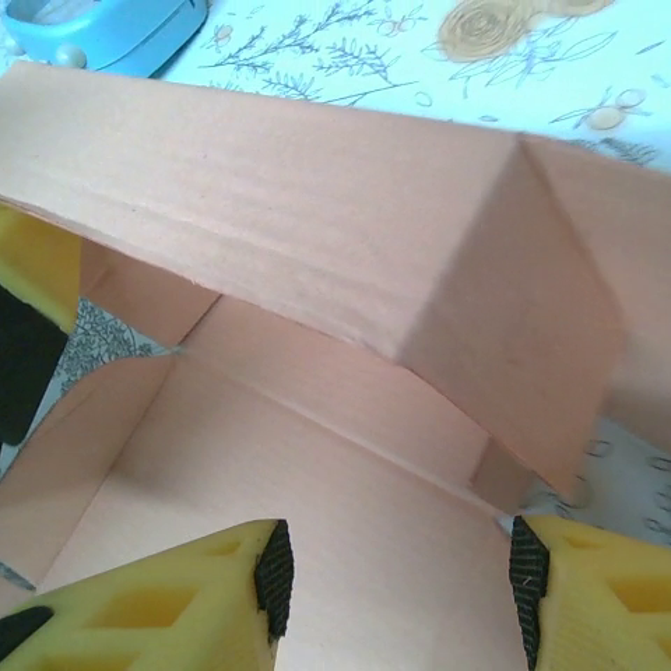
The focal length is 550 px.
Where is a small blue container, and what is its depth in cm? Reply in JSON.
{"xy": [106, 35], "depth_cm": 27.0}
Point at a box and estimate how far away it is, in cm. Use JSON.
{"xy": [408, 306], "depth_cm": 6.9}
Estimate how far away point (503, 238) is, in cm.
7.7
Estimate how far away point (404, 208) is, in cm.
7.6
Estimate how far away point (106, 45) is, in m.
0.273
